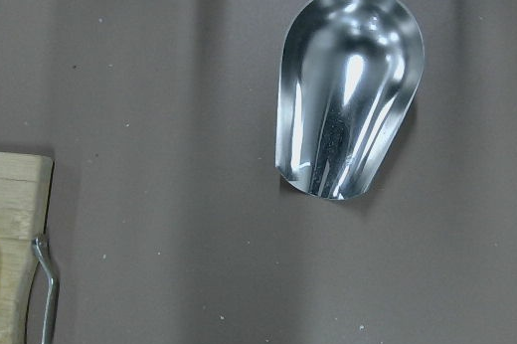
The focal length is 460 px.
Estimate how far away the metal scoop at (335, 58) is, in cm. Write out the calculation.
True size ~ 9.5 cm
Edges: (284, 49), (420, 74)
Size in pixels = sqrt((420 - 284)**2 + (74 - 49)**2) = 138 px
Distance from the camera = focal length * true size / size in pixels = 460 * 9.5 / 138 = 31.7 cm
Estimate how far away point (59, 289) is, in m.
0.35
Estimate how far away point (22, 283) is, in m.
0.34
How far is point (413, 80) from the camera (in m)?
0.31
